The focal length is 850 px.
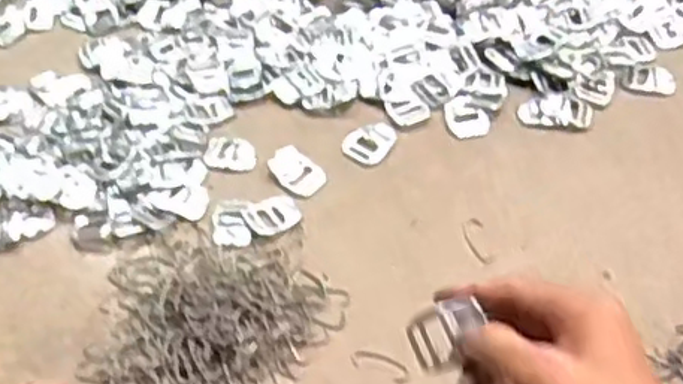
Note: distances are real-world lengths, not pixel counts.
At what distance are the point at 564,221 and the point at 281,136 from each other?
0.216m

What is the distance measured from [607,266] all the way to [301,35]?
1.032ft

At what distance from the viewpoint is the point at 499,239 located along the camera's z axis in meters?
0.575

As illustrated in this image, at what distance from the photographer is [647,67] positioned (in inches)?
26.55

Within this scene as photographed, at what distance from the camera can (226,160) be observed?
63.2 cm

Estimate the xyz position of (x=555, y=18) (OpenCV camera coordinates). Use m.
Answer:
(0.173, -0.140, 0.696)

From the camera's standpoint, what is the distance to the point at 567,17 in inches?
27.47

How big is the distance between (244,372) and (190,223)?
129 mm

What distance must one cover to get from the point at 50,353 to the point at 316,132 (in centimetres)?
24.6

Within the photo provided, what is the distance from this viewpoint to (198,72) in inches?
27.42

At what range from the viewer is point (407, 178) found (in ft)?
2.026

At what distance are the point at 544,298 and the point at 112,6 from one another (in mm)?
515

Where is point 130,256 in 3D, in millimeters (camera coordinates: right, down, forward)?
(-144, 44, 583)

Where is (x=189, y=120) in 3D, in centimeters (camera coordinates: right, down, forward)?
(-11.8, -5.5, 66.3)

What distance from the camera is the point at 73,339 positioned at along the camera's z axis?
54.4 centimetres

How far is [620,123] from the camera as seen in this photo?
644mm

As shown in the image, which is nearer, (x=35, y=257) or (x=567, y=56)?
(x=35, y=257)

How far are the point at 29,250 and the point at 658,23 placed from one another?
1.713 feet

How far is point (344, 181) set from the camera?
617 mm

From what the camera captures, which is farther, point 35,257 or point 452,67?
point 452,67

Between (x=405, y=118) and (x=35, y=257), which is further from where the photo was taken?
(x=405, y=118)
